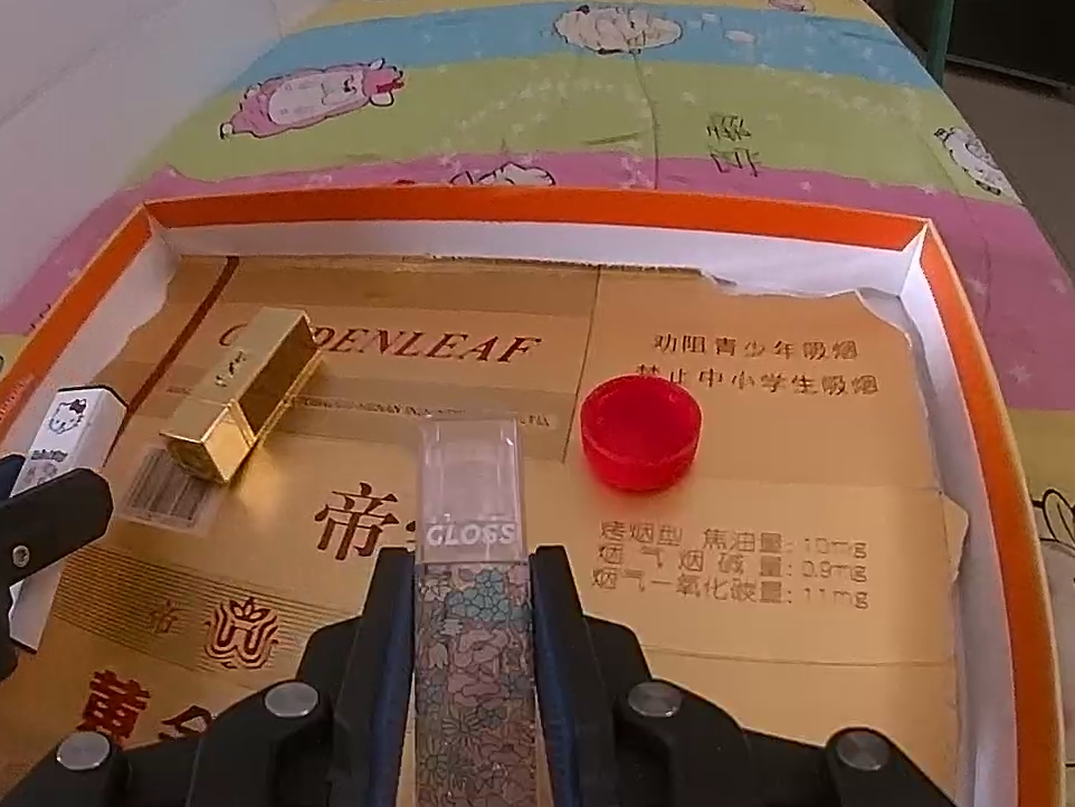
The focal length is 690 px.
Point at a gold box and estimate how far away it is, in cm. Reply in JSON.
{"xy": [248, 408], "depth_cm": 19.2}
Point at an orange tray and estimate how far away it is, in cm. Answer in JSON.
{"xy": [974, 414], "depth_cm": 14.4}
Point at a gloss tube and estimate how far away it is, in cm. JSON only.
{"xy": [472, 615], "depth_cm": 11.2}
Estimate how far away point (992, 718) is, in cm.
10.4
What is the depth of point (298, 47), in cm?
48.3
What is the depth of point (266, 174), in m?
0.325
